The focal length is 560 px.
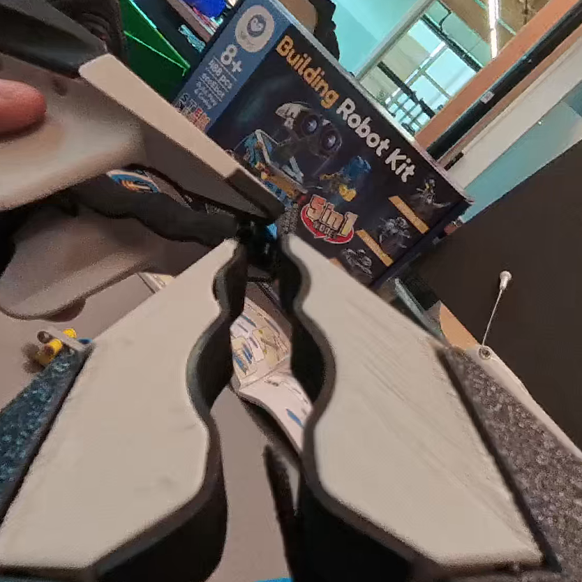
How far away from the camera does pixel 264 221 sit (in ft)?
0.472

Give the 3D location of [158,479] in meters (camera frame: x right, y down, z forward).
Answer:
(-0.017, 0.025, 0.072)

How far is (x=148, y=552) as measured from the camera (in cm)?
6.5

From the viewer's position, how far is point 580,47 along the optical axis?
3597mm

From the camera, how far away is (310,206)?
596 millimetres

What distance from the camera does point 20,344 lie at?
294 millimetres

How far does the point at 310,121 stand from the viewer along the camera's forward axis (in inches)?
23.02

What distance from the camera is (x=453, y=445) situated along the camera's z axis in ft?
0.255

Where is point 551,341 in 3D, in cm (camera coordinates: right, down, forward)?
(24.5, 5.0, 54.4)

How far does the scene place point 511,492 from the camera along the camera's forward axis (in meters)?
0.072

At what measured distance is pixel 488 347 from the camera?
0.553 m
